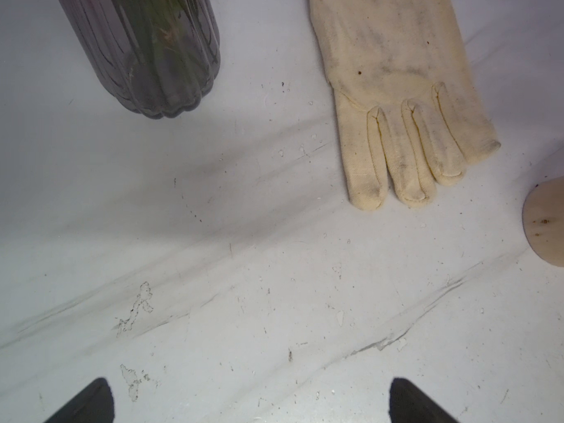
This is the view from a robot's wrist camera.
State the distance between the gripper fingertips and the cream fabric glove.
About 25.6 cm from the cream fabric glove.

